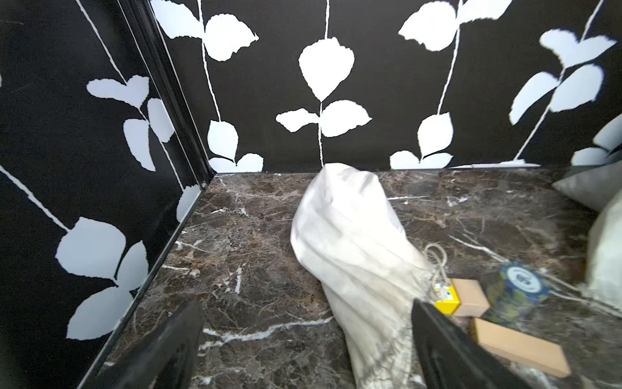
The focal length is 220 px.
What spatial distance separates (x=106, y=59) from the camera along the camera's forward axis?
31.4cm

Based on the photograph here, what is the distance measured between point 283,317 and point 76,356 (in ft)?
0.836

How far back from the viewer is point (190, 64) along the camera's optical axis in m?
0.406

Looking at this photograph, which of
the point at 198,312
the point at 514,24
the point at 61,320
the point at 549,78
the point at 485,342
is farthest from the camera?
the point at 549,78

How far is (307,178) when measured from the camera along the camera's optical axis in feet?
1.592

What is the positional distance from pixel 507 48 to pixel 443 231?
0.315 m

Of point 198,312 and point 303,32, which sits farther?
point 303,32

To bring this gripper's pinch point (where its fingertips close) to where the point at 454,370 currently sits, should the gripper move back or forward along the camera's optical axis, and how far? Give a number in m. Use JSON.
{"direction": "back", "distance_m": 0.026}

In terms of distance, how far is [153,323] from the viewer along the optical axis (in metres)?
0.277

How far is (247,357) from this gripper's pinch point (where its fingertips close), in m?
0.206

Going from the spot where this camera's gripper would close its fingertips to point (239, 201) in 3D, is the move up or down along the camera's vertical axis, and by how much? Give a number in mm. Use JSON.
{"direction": "up", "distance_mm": 27}

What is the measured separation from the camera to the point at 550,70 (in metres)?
0.389

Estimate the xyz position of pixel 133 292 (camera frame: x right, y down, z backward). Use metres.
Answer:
(-0.272, 0.153, -0.344)

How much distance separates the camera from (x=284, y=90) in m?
0.429

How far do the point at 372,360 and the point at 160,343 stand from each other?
0.668 ft

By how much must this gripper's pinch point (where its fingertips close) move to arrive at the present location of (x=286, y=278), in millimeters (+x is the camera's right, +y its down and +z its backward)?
(-27, 70, -217)

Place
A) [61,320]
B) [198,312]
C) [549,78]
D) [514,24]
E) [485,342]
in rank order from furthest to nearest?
[549,78], [514,24], [61,320], [485,342], [198,312]

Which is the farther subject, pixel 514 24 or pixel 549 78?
pixel 549 78

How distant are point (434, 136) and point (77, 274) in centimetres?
63.5

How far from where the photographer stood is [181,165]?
18.42 inches

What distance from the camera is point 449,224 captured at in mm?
367

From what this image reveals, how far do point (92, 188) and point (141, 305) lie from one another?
161 mm

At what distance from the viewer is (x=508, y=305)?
0.228m

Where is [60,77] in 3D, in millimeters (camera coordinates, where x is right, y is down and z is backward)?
(-294, -125, -260)

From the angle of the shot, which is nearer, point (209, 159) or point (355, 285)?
point (355, 285)

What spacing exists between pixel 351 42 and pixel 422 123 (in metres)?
0.214

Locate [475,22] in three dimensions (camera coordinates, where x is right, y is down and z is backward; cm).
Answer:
(27.7, -25.4, -35.4)
